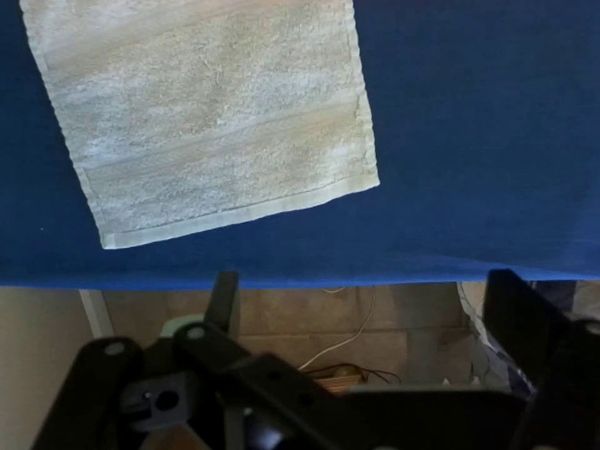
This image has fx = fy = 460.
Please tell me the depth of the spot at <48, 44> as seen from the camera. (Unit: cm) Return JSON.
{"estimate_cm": 33.4}

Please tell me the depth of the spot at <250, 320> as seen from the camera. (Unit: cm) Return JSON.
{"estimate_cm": 149.7}

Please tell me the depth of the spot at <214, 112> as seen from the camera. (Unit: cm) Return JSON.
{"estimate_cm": 34.6}

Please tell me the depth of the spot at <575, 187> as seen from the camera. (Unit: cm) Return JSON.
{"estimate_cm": 35.5}

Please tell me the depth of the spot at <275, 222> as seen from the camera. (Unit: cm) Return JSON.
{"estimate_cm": 37.8}

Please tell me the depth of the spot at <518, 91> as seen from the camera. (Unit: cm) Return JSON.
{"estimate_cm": 33.3}

